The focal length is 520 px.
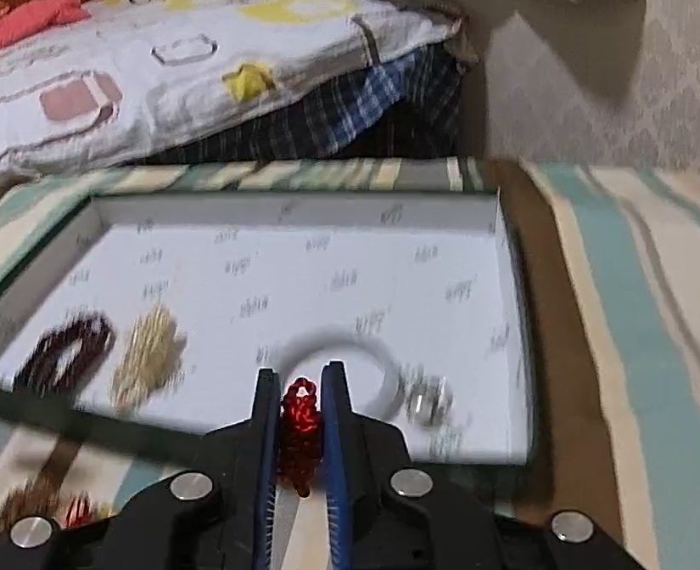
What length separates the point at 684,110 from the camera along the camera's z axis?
2.165ft

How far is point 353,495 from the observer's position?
0.076m

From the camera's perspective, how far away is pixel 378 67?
84.8 centimetres

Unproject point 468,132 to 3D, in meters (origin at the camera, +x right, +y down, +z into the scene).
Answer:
(0.263, -0.325, 1.078)

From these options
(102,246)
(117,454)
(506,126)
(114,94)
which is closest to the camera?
(117,454)

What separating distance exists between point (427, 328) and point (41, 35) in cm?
196.6

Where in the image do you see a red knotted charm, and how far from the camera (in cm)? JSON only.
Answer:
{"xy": [299, 431], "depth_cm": 11.3}

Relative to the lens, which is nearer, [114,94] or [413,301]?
[413,301]

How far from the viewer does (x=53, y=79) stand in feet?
2.463

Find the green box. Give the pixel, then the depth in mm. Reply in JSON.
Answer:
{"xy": [510, 270], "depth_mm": 290}

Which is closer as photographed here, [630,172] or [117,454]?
[117,454]

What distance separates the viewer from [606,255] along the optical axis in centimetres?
32.4

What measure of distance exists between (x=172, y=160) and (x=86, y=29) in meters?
1.074

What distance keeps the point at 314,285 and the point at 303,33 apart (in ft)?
2.213

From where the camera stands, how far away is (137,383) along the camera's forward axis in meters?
0.264

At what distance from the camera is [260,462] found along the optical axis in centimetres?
8.5

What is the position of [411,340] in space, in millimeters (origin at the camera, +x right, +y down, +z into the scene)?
(34, 31, 286)

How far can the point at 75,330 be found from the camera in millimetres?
294

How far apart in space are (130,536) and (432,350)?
9.02 inches

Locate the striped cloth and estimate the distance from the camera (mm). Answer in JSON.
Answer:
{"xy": [696, 355], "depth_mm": 250}
